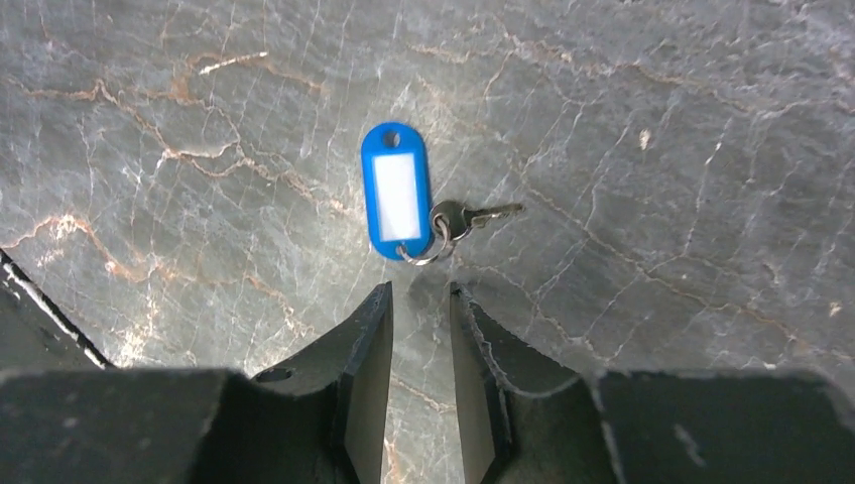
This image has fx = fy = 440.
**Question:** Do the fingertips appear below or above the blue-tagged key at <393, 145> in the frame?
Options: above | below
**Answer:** below

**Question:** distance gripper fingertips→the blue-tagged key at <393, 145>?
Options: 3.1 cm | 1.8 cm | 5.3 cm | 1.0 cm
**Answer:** 5.3 cm

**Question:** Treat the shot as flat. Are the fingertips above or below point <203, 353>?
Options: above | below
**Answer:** above

